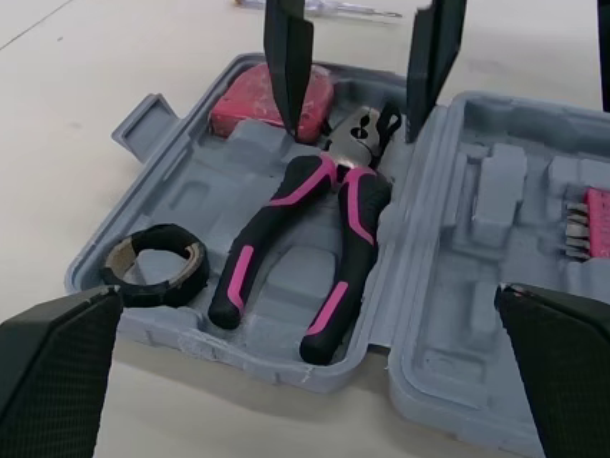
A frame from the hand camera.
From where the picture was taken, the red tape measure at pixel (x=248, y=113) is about 11.8 in away.
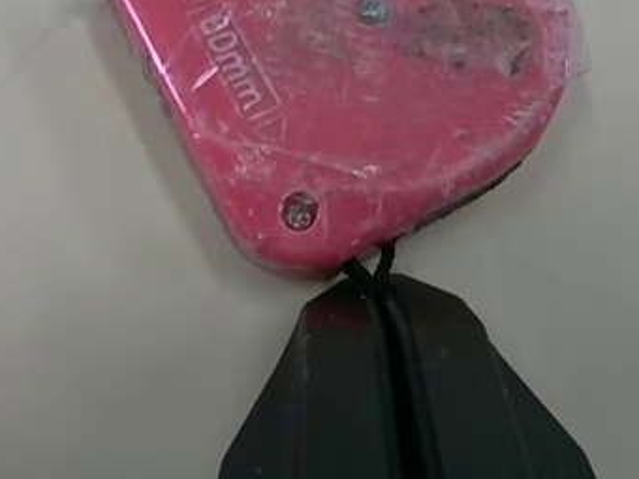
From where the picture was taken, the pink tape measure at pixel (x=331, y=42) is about 3.8 in away.
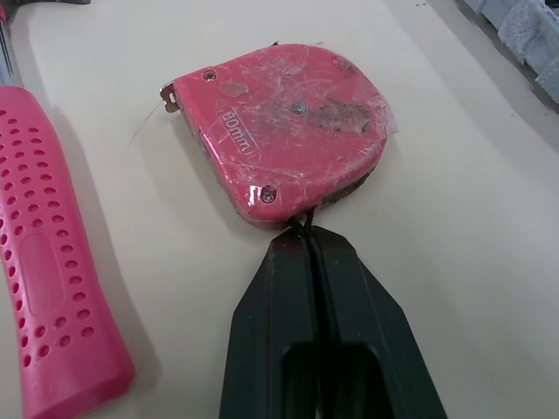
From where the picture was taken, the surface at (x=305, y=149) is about 3.8 in away.
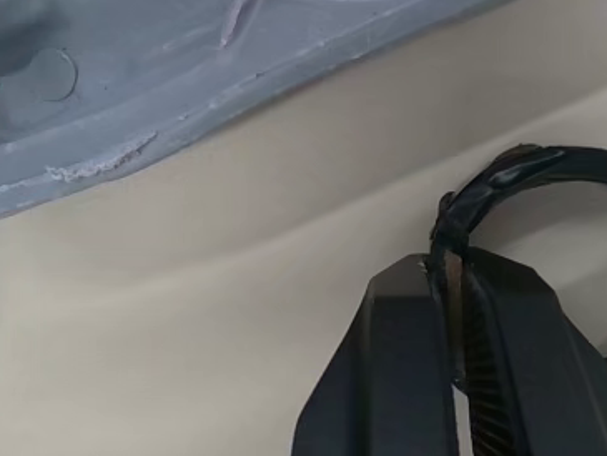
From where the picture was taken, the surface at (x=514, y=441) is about 2.4 in away.
